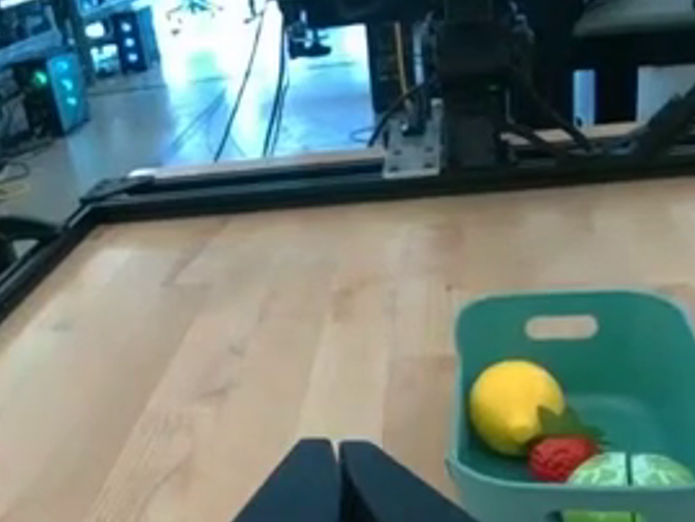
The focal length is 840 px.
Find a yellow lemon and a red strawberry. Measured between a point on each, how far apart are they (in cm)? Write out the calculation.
Yellow lemon: at (512, 391), depth ≈ 37.1 cm
Red strawberry: at (559, 450), depth ≈ 34.5 cm
Offset in the image plane ≈ 2.6 cm
Depth offset = 37.1 − 34.5 = 2.6 cm
Straight-line distance = √(offset in the image plane² + depth offset²) = √(2.6² + 2.6²) = 3.7 cm
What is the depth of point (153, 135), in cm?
392.4
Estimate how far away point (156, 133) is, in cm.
396.6
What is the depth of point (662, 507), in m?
0.277
